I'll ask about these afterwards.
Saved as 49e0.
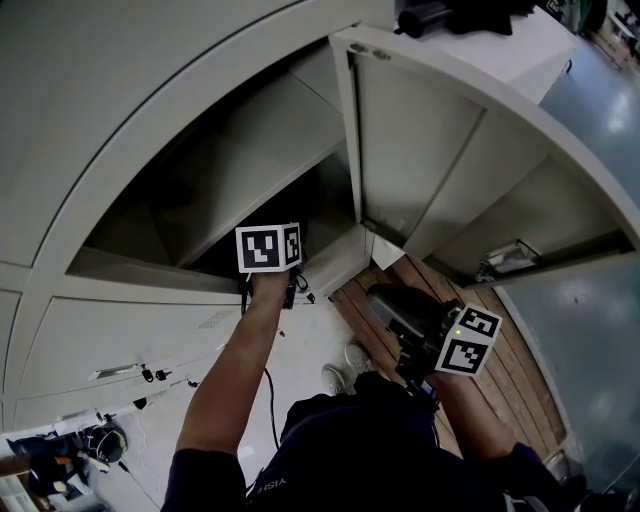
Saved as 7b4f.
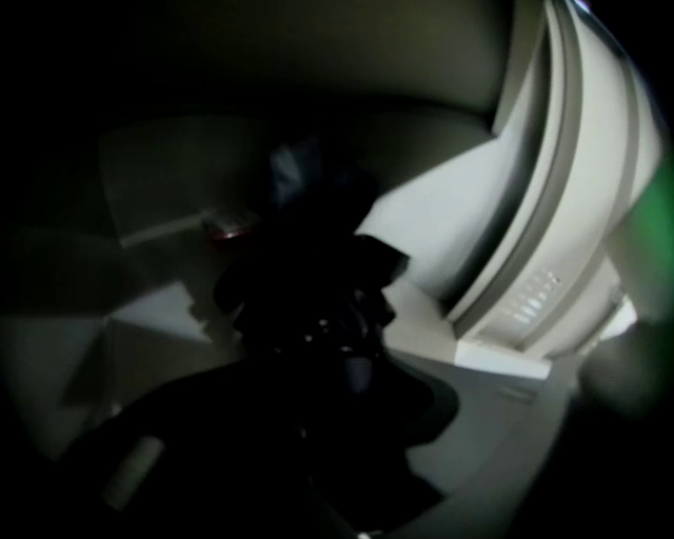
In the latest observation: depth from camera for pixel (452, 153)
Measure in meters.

0.112

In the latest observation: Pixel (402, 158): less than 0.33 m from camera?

yes

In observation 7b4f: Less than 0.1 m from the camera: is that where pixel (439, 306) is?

no

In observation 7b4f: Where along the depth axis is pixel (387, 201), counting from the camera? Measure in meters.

0.175

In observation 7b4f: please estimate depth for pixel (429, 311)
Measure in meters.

0.159

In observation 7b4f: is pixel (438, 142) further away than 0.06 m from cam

yes

